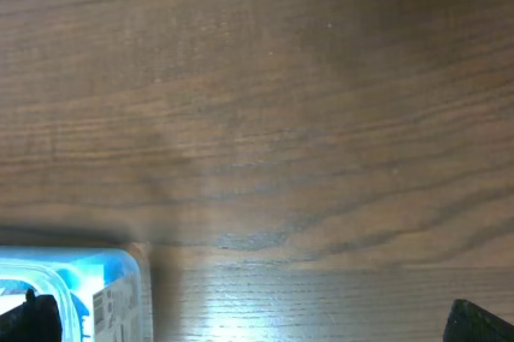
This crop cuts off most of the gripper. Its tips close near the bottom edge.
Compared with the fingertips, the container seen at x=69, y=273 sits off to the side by 10.4 cm left.
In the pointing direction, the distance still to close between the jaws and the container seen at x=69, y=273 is 10.7 cm.
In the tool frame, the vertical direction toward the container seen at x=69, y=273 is down.
